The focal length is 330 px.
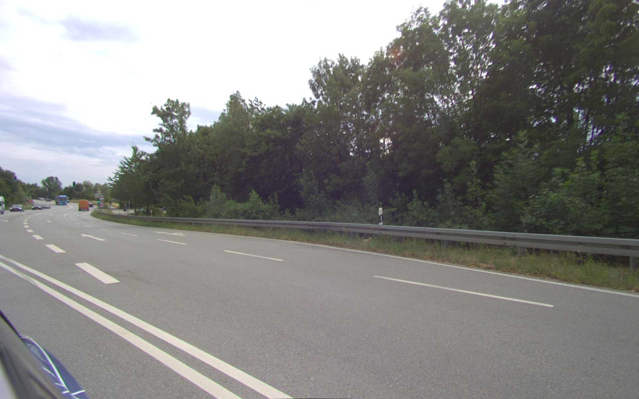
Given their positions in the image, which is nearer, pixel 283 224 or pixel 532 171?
pixel 532 171

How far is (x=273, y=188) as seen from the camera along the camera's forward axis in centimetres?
3234

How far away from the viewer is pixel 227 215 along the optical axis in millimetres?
21886

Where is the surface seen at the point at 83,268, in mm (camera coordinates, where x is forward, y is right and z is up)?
(7801, -5438, -1601)

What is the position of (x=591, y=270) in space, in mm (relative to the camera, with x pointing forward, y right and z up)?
(6116, 5109, -1288)

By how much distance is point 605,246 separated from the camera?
6204 mm

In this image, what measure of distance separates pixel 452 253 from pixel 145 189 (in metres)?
43.7

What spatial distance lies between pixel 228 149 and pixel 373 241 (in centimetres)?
2456

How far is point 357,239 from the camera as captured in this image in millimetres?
12105

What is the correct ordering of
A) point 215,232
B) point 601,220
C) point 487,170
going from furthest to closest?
point 215,232, point 487,170, point 601,220

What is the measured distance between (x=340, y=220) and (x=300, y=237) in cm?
188

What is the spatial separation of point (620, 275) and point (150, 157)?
93.0 ft

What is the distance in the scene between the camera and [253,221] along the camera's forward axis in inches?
685

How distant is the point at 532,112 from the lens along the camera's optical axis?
13.8 meters

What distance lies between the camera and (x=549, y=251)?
7.34 meters

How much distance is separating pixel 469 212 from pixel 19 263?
13.3 m

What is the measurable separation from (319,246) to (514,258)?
6134 mm

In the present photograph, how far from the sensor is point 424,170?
1907cm

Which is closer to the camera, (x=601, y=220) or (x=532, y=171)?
(x=601, y=220)

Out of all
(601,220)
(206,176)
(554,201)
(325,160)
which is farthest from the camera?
(206,176)

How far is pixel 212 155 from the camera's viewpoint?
37.7m

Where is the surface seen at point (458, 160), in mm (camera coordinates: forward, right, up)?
(14607, 6313, 1633)

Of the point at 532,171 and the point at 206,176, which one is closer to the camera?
the point at 532,171
